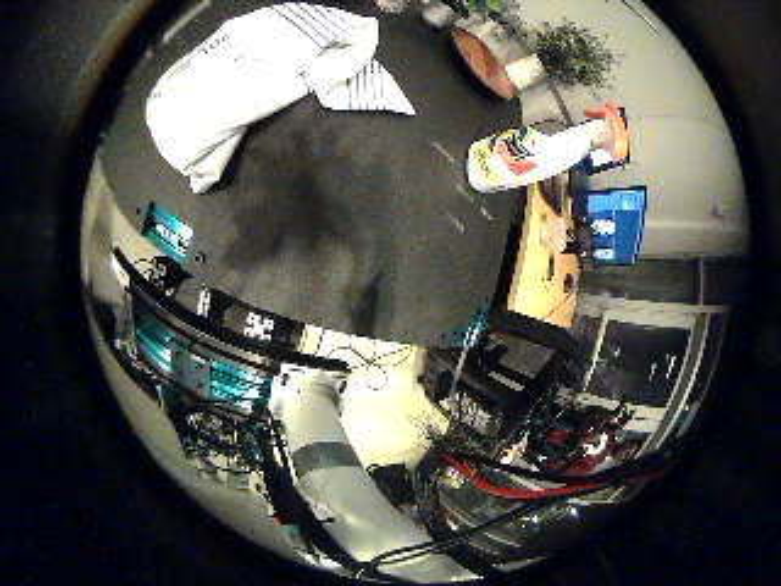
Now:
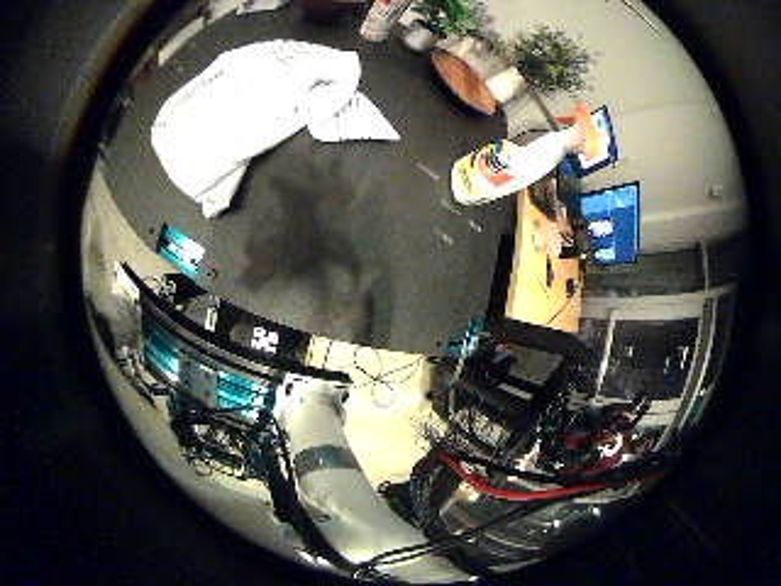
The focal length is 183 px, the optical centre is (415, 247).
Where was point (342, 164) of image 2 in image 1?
[351, 137]
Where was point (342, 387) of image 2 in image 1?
[341, 377]
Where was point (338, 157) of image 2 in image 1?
[346, 128]
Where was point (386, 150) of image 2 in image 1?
[401, 124]
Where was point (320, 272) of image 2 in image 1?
[319, 255]
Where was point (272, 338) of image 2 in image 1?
[267, 324]
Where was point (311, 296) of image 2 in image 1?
[307, 281]
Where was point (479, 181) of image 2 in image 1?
[498, 168]
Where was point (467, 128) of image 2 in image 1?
[484, 111]
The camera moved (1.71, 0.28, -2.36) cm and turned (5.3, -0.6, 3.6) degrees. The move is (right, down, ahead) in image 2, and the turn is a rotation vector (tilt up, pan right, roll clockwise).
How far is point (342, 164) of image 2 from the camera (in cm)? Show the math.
In image 1: (351, 137)
Lens distortion: too large to triangulate
Depth by eye ≈ 24.8 cm
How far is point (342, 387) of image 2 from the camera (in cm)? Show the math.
In image 1: (341, 377)
Lens distortion: too large to triangulate
Depth by eye ≈ 27.4 cm
